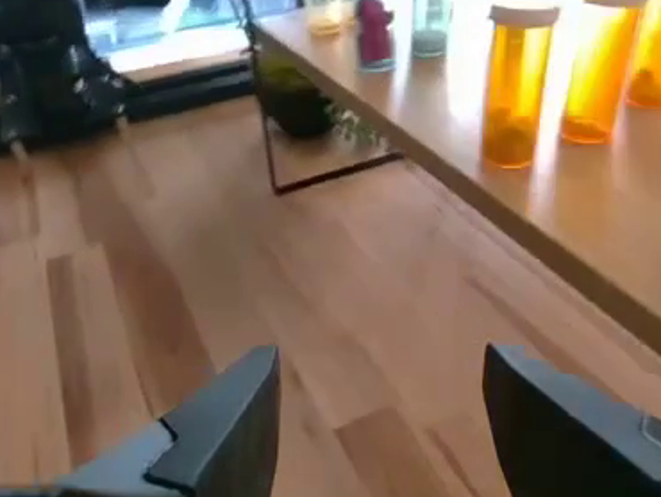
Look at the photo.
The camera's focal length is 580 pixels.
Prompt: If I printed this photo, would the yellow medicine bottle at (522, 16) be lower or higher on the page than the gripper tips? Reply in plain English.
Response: In the photo, the yellow medicine bottle at (522, 16) appears higher than the gripper tips.

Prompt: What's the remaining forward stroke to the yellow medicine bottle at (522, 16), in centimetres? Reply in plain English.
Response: The approach depth from the fingertips to the yellow medicine bottle at (522, 16) is about 11.6 centimetres.

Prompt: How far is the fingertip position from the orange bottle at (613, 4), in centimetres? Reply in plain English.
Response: From the end effector fingertips to the orange bottle at (613, 4) it is 17.4 centimetres.

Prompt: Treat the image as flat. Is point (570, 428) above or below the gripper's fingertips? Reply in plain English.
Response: Point (570, 428) appears below the gripper's fingertips in the image.

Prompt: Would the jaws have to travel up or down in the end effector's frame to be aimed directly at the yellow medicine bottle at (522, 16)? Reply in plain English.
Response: In gripper coordinates, pointing straight at the yellow medicine bottle at (522, 16) requires the gripper to move up.

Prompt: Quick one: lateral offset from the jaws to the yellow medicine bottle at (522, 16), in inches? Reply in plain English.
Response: The left/right gap between the gripper fingers and the yellow medicine bottle at (522, 16) measures 2.0 inches right.

